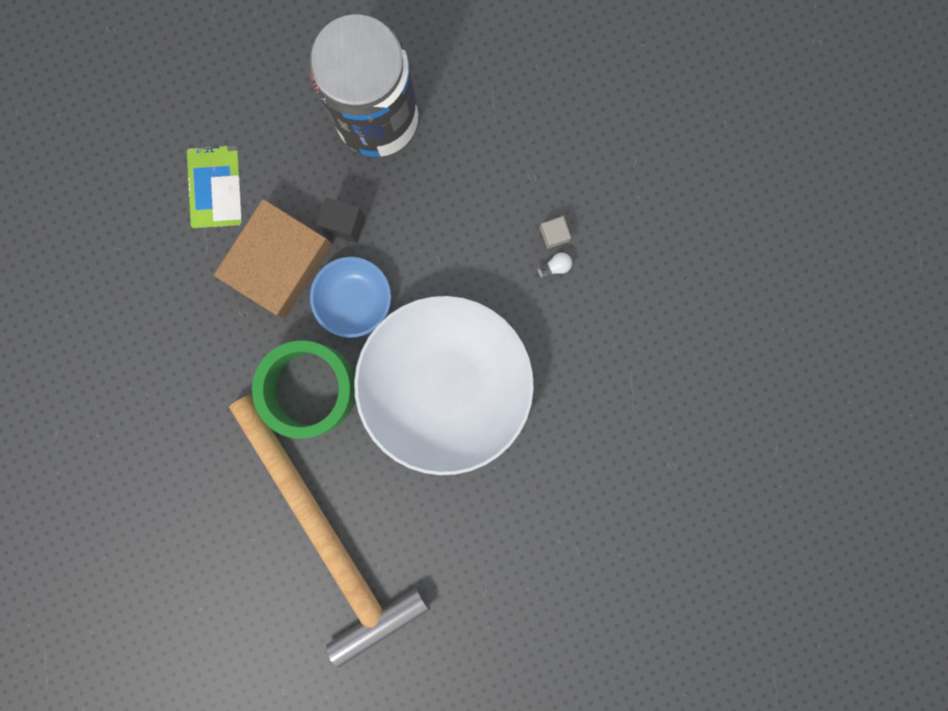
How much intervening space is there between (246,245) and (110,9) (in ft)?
1.024

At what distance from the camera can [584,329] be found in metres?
0.814

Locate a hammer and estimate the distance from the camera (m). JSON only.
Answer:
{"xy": [329, 547], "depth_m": 0.780}

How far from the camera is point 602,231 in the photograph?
32.19 inches

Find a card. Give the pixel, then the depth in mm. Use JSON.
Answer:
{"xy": [214, 186], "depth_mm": 819}

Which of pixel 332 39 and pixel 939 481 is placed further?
pixel 939 481

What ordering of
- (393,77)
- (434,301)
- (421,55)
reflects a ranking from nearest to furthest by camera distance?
(393,77)
(434,301)
(421,55)

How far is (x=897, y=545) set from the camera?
80.5cm

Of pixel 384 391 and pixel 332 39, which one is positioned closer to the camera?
pixel 332 39

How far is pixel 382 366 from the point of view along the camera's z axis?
79.4 centimetres

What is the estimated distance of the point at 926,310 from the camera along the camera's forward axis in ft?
2.671

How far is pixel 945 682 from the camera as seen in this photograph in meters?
0.799

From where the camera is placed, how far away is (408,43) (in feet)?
2.709

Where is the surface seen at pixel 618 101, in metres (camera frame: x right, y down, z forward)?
(0.156, -0.274, 0.823)

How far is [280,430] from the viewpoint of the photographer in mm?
762

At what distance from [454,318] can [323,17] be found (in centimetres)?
35.9

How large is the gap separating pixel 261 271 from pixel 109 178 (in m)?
0.208

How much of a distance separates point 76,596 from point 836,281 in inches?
34.33

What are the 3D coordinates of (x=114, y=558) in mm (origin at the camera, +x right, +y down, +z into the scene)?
(-379, 214, 805)
